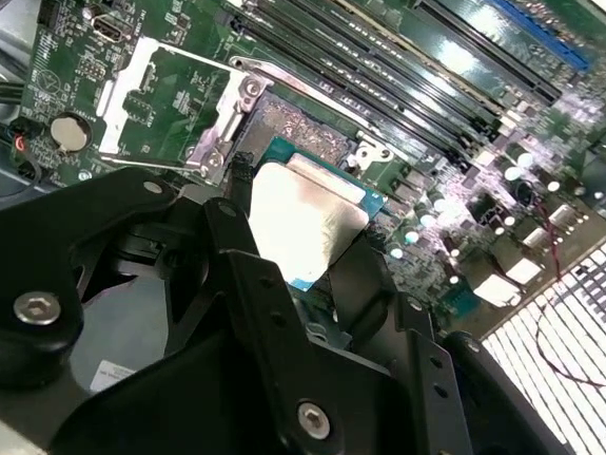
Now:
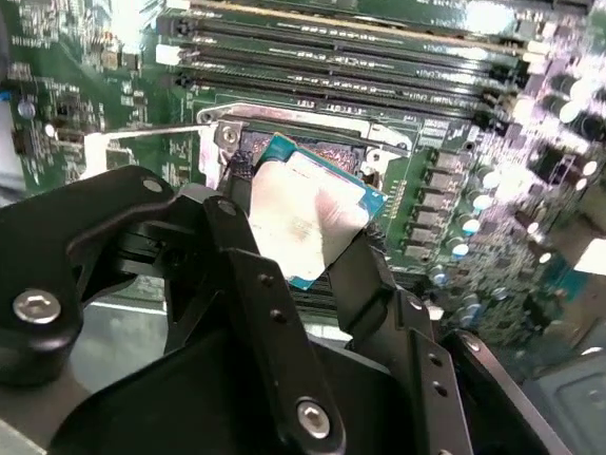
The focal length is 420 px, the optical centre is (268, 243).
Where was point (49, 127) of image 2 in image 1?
[86, 10]
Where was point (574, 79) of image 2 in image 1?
[523, 151]
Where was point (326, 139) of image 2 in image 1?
[330, 124]
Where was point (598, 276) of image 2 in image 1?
[486, 303]
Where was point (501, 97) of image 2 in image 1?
[473, 143]
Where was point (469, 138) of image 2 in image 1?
[436, 166]
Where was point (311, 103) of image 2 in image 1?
[330, 89]
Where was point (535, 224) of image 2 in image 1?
[457, 251]
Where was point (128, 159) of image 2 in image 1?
[148, 72]
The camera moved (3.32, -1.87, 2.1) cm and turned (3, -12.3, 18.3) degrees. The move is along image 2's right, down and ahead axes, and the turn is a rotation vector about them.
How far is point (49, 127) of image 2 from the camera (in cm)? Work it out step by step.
Match in image 1: (86, 10)
Lens distortion: small
With the camera's turn undone = (86, 10) rotated by (-3, 12.3, -18.3) degrees = (134, 102)
Shift in x = 134 - 49 = 85 px
Pixels from centre = 134 - 268 = -134 px
Depth = (focal length * move right - pixels from centre * move ahead) / shift = (420 * 3.32 - (-134) * 2.1) / 85 = (1394.4 - (-281.4)) / 85 = 1675.8 / 85 = 19.7 cm
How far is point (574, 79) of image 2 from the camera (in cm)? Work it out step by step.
Match in image 1: (523, 151)
Lens distortion: too large to triangulate
Estimated depth: about 17.7 cm
